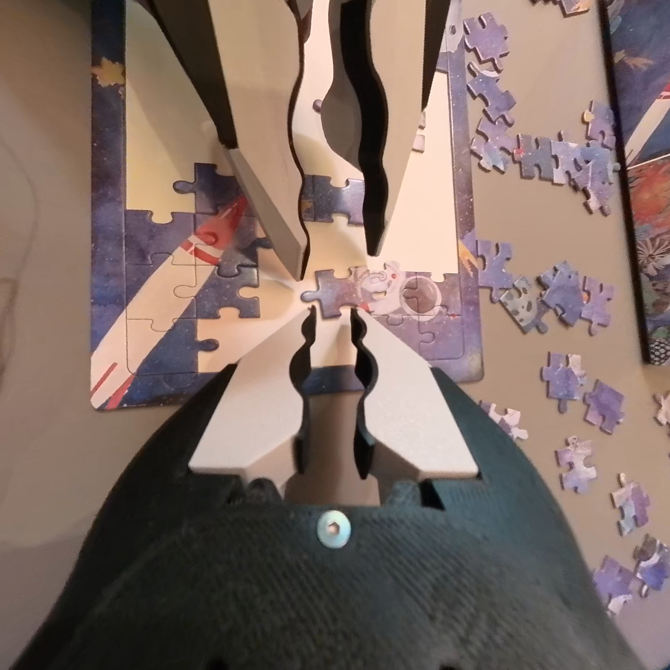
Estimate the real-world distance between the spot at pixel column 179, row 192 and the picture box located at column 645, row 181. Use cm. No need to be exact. 32 centimeters
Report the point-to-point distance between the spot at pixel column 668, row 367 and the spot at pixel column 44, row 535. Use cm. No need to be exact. 41 centimeters
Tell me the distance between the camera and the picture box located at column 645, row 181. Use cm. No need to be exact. 21 centimeters
